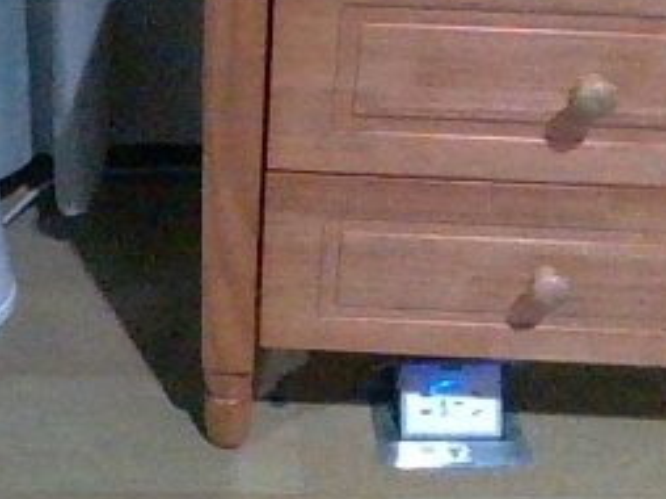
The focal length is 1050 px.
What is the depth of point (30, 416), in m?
0.827
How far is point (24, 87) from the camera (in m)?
0.956
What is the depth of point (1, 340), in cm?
90.4
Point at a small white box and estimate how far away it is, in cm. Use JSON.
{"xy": [447, 395], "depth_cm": 79.8}
